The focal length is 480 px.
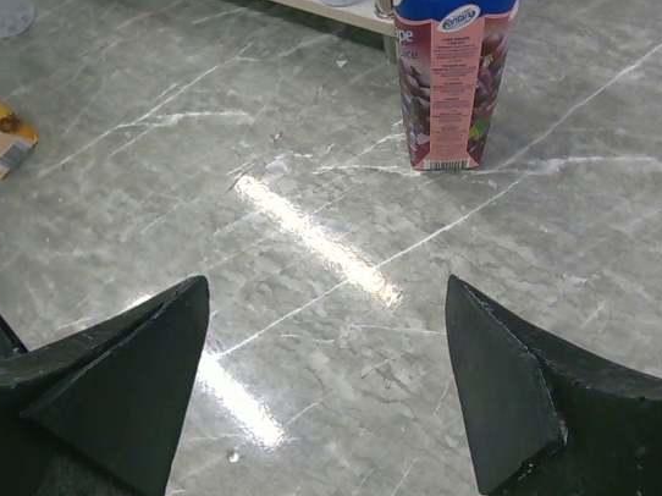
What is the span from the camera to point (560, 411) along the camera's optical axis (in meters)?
0.07

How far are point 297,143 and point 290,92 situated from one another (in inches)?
2.48

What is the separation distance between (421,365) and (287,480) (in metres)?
0.14

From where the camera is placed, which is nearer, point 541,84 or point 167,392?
point 167,392

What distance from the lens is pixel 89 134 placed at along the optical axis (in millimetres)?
532

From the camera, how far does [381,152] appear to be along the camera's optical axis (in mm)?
451

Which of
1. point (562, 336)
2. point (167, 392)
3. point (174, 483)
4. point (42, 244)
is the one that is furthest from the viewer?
point (42, 244)

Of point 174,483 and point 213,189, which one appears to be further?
point 213,189

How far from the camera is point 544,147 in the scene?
0.42 meters

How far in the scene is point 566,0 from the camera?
0.46 m

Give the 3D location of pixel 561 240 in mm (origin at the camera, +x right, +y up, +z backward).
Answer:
(190, 7, -392)

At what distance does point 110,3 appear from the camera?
59.5 centimetres

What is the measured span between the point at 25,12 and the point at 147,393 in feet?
2.29

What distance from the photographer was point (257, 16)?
1.765 ft

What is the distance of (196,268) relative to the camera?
0.45 m

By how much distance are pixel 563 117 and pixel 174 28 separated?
442 mm

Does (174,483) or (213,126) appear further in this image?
(213,126)

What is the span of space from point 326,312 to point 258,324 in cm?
6.1

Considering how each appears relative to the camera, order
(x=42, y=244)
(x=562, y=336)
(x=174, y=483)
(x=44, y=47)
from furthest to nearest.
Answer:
(x=44, y=47) > (x=42, y=244) > (x=174, y=483) > (x=562, y=336)

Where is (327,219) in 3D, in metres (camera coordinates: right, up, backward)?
(-0.003, 0.027, -0.441)

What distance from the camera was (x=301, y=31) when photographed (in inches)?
20.39

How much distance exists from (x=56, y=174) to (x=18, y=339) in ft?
0.58

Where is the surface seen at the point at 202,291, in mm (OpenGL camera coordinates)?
(-38, -13, -145)
